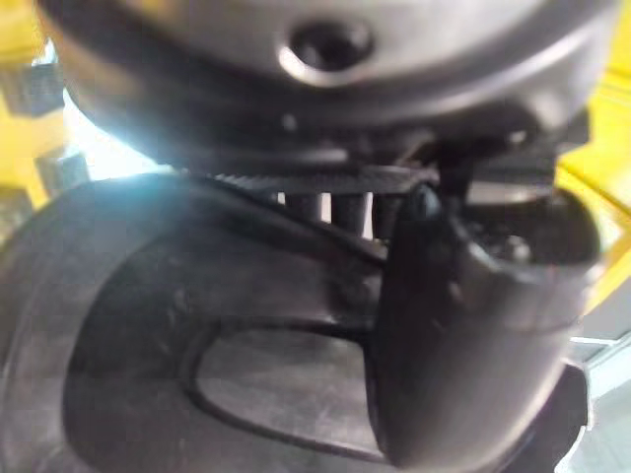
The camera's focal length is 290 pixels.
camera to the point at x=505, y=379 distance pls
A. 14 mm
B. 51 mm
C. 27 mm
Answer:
B. 51 mm
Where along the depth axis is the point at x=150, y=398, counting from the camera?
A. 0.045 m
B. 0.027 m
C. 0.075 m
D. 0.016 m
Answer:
C. 0.075 m
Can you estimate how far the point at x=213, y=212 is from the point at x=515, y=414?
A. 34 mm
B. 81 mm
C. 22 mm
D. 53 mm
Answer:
B. 81 mm
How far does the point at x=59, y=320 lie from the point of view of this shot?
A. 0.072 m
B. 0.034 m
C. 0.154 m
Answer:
A. 0.072 m
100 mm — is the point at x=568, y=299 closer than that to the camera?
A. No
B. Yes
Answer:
B. Yes
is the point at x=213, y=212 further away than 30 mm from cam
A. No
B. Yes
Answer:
B. Yes
